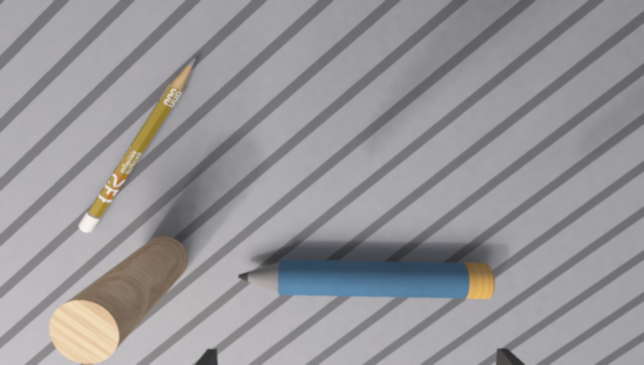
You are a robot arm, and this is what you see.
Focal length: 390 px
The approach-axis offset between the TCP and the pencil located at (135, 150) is 74 millimetres.
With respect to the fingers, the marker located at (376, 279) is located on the right.
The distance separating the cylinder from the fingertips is 90 millimetres.
